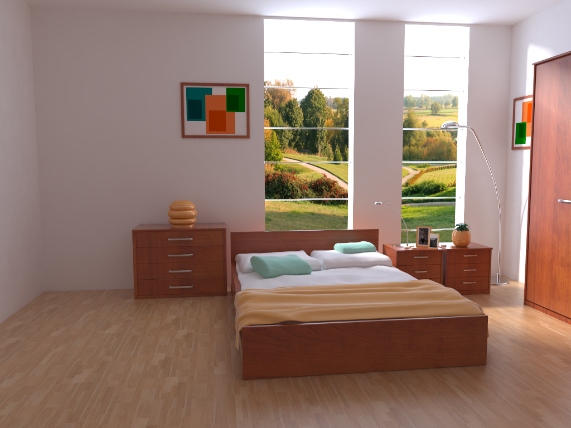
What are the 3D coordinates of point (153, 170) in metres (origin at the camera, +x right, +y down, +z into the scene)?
(-1.25, -0.41, 4.68)

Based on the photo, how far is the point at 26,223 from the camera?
4245mm

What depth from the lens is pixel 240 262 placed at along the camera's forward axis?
14.0 feet

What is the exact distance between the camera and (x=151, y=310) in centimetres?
402

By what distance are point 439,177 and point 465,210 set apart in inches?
73.5

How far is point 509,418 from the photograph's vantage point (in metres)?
2.28

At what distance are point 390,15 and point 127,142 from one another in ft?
9.06

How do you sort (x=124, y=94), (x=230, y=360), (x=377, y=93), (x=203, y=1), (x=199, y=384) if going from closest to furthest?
(x=199, y=384), (x=230, y=360), (x=203, y=1), (x=124, y=94), (x=377, y=93)

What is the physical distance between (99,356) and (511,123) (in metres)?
4.42

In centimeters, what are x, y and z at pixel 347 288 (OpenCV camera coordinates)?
(42, 51, 335)

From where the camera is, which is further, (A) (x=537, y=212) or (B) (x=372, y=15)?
(B) (x=372, y=15)

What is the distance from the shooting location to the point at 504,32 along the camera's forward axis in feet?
16.5

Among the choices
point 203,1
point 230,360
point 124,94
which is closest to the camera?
point 230,360

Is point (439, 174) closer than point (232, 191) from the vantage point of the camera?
No

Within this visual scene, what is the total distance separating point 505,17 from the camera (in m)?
4.77

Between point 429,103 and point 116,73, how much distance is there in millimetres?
4248

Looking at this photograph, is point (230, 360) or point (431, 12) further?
point (431, 12)

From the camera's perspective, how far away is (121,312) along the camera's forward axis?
396cm

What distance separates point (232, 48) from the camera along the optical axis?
4684 mm

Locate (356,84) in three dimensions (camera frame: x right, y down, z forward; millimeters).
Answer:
(696, -1280, 4881)

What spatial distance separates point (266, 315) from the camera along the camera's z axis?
2.79m

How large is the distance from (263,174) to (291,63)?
8.65 ft

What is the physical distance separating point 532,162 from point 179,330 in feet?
10.1
